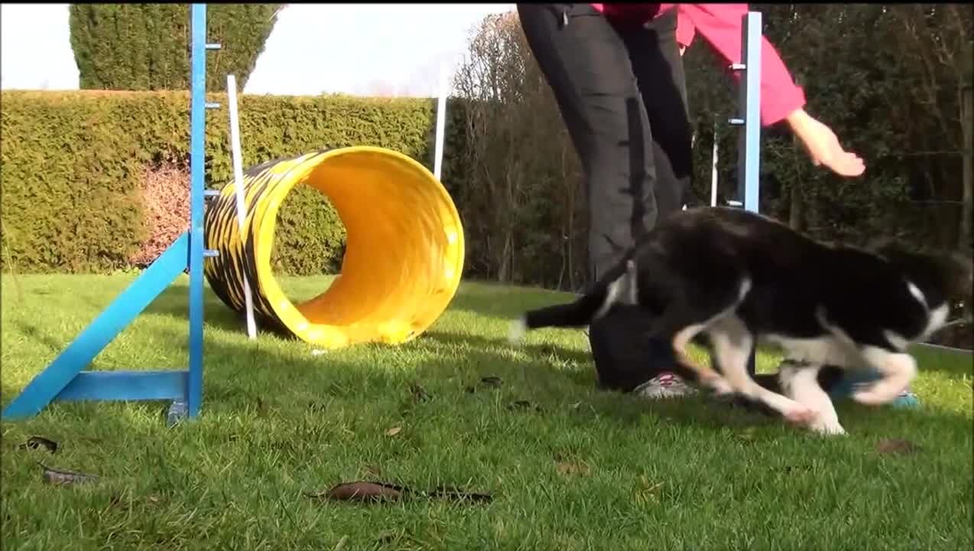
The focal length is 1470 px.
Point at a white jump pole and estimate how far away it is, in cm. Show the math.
Location: (238, 192)
Endpoints: (229, 75), (252, 337)
Apparent span = √((252 − 229)² + (337 − 75)²) = 263 px
Real span ≈ 75.6 cm
Depth = focal length × real span / apparent span = 1470 × 75.6 / 263 = 422.6 cm
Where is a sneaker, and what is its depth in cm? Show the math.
Location: (663, 387)
Endpoints: (632, 390), (694, 388)
Apparent span = √((694 − 632)² + (390 − 388)²) = 62 px
Real span ≈ 15.7 cm
Depth = focal length × real span / apparent span = 1470 × 15.7 / 62 = 372.2 cm
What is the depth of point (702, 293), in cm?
235.5
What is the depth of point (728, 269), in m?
2.337
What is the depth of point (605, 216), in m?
2.690
